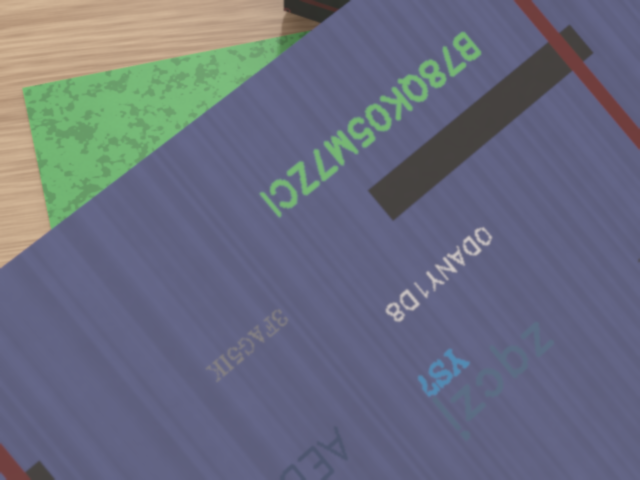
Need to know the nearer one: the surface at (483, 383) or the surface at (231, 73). The surface at (483, 383)
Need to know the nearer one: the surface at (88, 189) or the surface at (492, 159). The surface at (492, 159)
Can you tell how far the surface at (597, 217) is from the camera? Approximately 18.5 centimeters
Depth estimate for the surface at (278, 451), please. Approximately 16.9 centimeters
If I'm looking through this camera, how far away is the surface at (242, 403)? Approximately 16.9 centimeters
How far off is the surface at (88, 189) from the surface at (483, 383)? Approximately 22.8 centimeters
